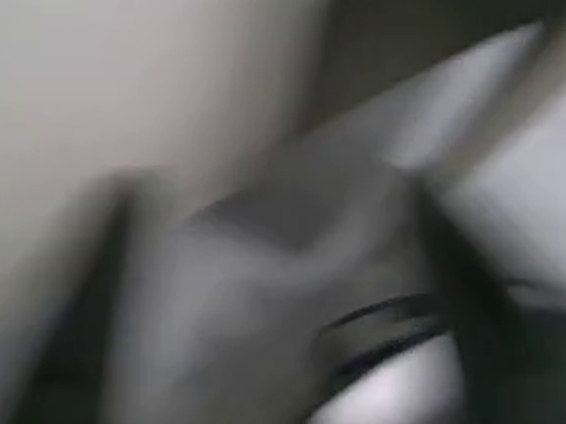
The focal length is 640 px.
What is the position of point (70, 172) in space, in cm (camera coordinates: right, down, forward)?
(-14.8, -2.8, 43.0)

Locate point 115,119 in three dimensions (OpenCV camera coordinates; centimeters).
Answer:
(-10.8, -6.0, 39.9)

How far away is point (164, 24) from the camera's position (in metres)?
0.337

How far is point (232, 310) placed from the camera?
31.05 inches

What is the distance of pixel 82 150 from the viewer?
0.410m

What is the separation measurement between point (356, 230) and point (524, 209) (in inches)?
8.97

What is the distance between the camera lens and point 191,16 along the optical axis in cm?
34.6

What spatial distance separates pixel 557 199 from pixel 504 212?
0.078 m

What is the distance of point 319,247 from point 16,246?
0.425m

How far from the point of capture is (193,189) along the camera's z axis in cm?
64.6

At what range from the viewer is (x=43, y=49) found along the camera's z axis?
29.6 cm

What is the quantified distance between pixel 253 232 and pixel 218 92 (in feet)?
1.236

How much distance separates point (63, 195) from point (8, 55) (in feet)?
0.595

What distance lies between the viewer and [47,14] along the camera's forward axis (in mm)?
277

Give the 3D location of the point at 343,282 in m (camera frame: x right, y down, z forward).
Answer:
(0.075, 0.091, 0.818)

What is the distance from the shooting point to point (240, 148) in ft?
2.004

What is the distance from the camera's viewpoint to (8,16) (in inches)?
10.38
